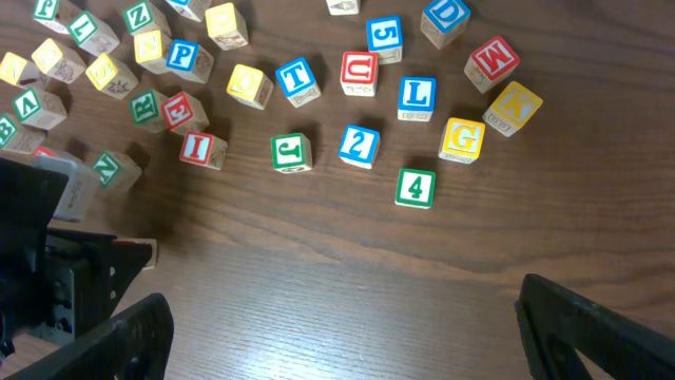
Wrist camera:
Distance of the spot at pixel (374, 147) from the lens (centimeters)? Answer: approximately 29.6 centimeters
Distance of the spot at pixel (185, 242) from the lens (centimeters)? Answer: approximately 35.0 centimeters
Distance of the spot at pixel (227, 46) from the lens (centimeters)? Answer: approximately 35.7 centimeters
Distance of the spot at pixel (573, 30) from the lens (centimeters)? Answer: approximately 30.7 centimeters
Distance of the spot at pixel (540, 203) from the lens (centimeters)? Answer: approximately 29.8 centimeters
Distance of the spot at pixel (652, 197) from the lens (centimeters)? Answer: approximately 28.4 centimeters
